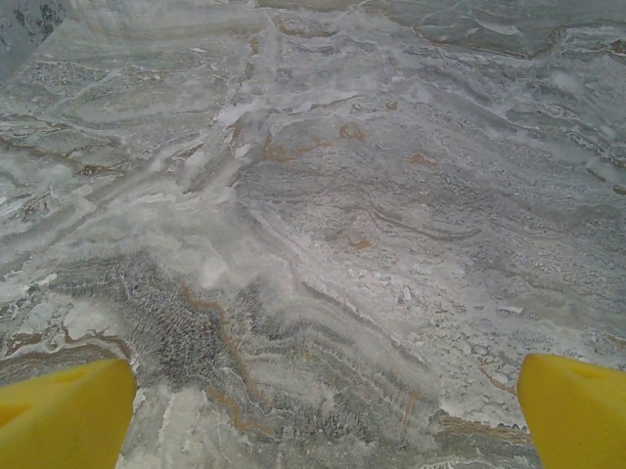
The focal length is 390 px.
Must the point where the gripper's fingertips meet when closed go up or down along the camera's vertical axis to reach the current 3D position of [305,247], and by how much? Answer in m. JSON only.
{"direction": "up", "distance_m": 0.029}

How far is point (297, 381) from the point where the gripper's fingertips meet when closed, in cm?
5.1

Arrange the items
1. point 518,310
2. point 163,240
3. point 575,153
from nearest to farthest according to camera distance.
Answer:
point 518,310
point 163,240
point 575,153

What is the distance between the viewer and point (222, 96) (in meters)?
0.239

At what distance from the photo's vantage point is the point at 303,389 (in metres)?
0.138

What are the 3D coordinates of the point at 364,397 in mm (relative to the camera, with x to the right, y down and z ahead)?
(17, 58, 136)

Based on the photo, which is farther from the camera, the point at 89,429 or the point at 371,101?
the point at 371,101

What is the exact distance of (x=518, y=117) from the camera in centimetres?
21.8

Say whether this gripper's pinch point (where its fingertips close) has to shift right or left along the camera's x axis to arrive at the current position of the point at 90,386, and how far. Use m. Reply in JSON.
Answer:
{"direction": "left", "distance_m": 0.048}

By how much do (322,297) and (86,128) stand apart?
0.178 meters

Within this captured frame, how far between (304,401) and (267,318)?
0.116 ft

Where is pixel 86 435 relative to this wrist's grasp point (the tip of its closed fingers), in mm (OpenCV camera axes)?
(-48, 5, -16)

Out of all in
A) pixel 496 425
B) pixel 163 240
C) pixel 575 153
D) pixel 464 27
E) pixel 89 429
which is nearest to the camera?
pixel 89 429

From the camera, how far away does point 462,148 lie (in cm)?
20.6

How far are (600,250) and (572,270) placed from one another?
0.018m

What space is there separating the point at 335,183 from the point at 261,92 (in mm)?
89

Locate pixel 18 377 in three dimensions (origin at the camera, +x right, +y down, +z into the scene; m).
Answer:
(-0.114, 0.054, 0.144)

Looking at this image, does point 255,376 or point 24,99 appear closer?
point 255,376

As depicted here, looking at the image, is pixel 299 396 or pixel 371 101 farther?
pixel 371 101

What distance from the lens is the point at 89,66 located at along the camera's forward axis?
26.4 centimetres

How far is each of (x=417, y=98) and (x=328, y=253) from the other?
0.402ft

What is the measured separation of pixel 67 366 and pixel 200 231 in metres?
0.075

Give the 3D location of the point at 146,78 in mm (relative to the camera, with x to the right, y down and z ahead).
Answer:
(-114, -104, 253)

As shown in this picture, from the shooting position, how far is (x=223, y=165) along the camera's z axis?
0.670 ft

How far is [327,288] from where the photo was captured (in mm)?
161

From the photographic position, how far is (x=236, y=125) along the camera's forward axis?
22.2 cm

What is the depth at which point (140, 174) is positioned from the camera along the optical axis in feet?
0.665
